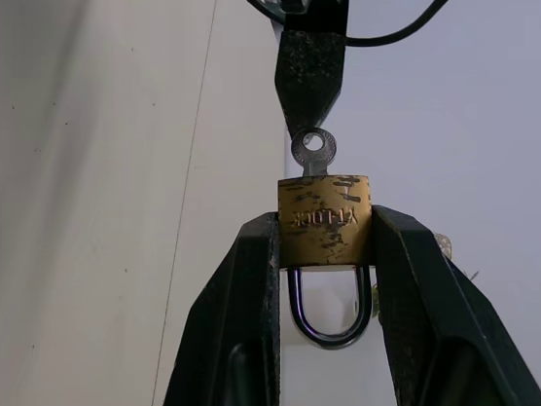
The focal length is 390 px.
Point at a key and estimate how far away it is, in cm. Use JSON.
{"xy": [313, 153], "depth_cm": 11.6}
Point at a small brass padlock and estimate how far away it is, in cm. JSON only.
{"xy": [323, 220], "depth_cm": 9.4}
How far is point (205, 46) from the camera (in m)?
0.439
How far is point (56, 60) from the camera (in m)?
0.218
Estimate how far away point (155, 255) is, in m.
0.294
